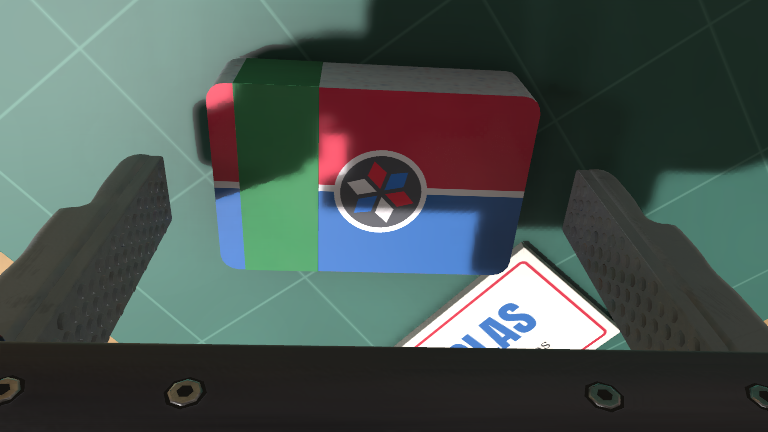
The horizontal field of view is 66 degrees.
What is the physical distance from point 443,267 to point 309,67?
7.2 cm

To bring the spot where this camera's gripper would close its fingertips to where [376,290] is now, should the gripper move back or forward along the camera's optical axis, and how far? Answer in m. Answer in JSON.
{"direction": "forward", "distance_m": 0.050}

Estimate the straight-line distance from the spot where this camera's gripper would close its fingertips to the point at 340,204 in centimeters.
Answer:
1.1

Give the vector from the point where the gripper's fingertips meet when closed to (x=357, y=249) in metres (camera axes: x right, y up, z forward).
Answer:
(-0.005, -0.016, 0.013)

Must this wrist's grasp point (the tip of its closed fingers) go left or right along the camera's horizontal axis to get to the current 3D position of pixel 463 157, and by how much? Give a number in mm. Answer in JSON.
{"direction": "right", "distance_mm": 25}

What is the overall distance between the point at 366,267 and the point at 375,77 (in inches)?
2.25

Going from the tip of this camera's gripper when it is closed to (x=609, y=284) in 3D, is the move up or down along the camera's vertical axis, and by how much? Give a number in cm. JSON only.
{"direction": "down", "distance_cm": 2.2}

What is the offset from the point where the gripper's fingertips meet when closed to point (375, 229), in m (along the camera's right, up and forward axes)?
(0.001, -0.010, 0.010)

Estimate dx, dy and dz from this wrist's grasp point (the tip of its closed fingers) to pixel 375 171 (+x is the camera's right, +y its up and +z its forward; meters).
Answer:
(0.001, 0.006, 0.000)

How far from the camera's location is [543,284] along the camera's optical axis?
211 millimetres

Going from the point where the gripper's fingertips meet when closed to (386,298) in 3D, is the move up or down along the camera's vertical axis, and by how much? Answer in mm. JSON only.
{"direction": "down", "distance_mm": 36}

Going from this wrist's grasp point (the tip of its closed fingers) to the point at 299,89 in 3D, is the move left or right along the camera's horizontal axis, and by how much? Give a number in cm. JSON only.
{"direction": "left", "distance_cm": 1.9}

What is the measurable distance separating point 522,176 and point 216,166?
3.36 inches

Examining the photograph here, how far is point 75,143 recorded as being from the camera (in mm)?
180

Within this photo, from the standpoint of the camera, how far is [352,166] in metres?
0.163

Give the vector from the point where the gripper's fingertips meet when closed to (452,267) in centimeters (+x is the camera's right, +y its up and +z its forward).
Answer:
(2.4, -2.2, 1.8)

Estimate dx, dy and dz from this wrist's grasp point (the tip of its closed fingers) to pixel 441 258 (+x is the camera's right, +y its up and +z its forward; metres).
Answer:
(0.021, -0.019, 0.016)

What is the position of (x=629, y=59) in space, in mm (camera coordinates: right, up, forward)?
(73, 46, 174)

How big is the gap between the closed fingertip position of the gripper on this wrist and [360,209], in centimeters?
0.8

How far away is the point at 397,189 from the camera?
0.167m
